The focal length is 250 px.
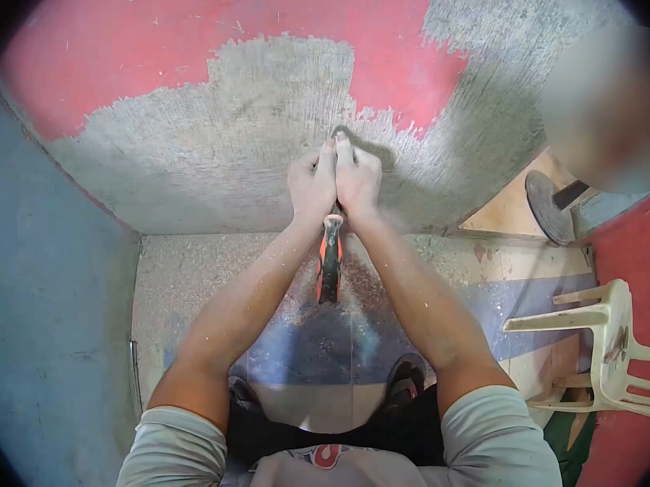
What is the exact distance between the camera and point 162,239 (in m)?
0.739

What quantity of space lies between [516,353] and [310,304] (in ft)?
2.589

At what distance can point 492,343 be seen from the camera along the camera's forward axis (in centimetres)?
67.4

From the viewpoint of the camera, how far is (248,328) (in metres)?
0.294

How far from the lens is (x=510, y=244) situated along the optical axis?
78.8 centimetres

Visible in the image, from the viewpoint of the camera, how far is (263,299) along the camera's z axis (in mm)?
308

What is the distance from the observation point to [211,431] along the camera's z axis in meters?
0.172

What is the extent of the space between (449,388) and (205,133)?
0.503m

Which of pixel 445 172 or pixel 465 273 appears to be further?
pixel 465 273

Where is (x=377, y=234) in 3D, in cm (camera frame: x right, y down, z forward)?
(7.1, -1.3, 33.1)

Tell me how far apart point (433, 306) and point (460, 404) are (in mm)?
129

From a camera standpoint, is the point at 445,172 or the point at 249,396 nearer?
the point at 445,172

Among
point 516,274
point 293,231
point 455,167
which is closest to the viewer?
point 293,231

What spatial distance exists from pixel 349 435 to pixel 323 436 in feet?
0.275

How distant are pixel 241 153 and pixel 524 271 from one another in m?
1.046

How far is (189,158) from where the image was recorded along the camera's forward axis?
0.405 meters

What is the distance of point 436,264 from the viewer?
2.531 feet

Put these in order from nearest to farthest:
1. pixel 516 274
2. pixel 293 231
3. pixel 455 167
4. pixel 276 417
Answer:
pixel 293 231
pixel 455 167
pixel 276 417
pixel 516 274

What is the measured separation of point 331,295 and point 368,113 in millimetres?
273

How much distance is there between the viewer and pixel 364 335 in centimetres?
68.4

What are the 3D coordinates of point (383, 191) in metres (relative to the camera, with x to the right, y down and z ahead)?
(0.132, -0.120, 0.553)

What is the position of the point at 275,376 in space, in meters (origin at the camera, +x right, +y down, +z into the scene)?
(-0.142, 0.379, 0.631)
